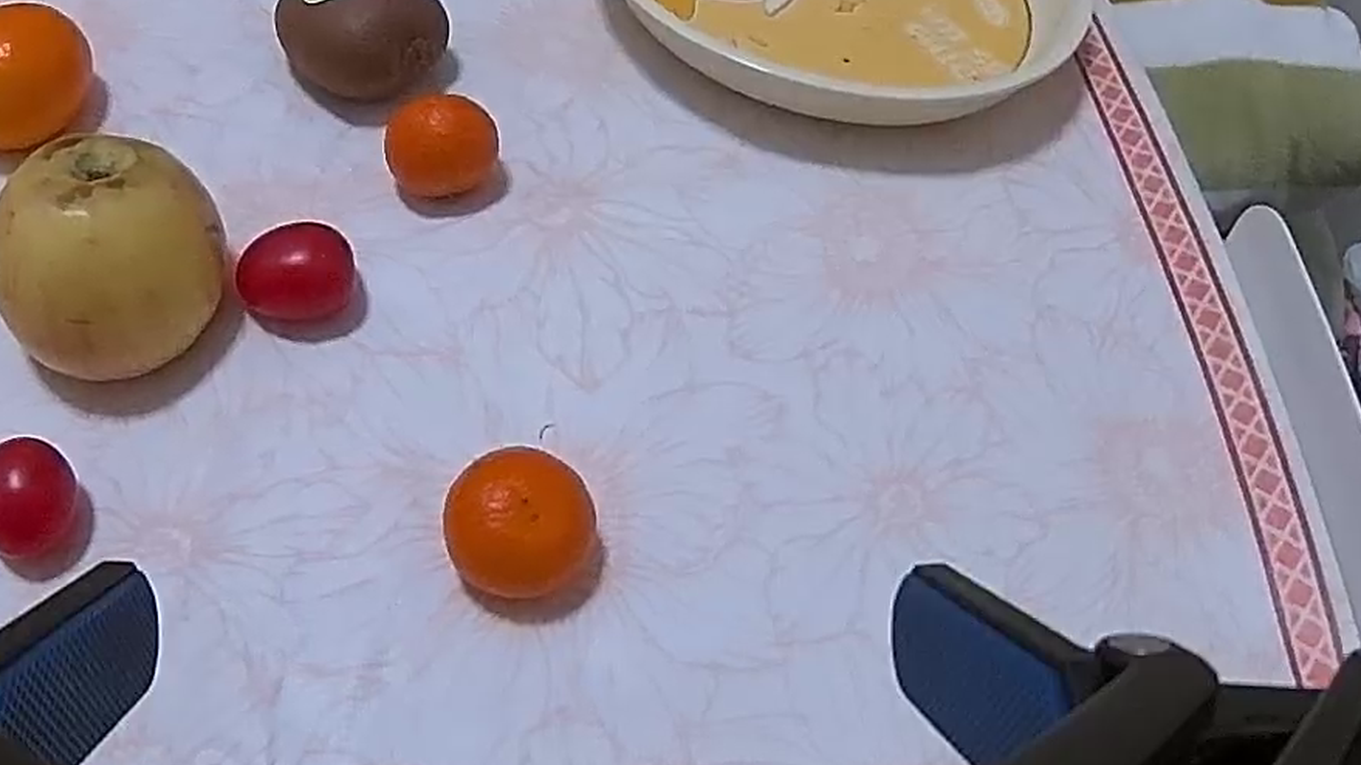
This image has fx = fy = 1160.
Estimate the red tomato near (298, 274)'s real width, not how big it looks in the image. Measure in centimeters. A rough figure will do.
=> 4 cm
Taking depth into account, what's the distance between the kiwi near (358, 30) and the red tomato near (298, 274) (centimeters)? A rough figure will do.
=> 10 cm
